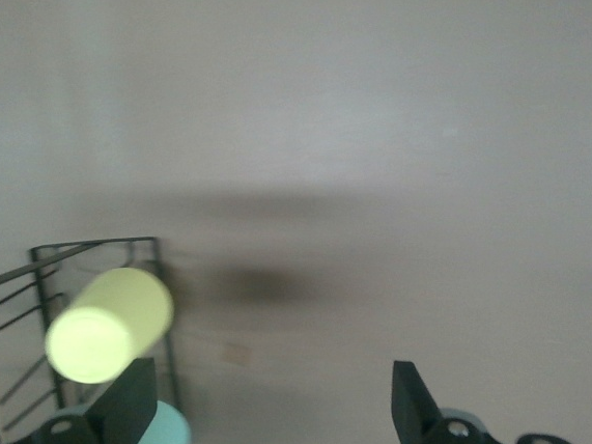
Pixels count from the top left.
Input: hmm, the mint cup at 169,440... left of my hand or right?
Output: I'm going with left.
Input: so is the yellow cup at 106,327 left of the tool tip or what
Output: Yes.
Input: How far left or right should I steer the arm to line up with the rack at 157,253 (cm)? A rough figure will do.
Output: It comes to 14 cm to the left.
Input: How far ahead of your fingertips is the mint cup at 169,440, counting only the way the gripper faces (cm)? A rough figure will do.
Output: Roughly 16 cm ahead of the tips.
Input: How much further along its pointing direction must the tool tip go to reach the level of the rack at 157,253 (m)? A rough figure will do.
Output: Something like 0.26 m.
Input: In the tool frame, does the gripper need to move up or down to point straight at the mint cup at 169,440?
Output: In the end effector's frame, pointing straight at the mint cup at 169,440 requires the gripper to move down.
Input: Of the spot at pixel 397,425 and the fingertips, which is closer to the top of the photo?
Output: The fingertips are nearer the top of the photo than the spot at pixel 397,425.
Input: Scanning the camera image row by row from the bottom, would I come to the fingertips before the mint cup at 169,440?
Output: No.
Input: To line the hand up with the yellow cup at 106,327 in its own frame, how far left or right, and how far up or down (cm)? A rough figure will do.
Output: It's 13 cm to the left and 3 cm down in the gripper's frame.
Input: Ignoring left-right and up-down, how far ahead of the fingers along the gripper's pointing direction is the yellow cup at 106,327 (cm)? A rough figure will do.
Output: The yellow cup at 106,327 is 12 cm ahead.
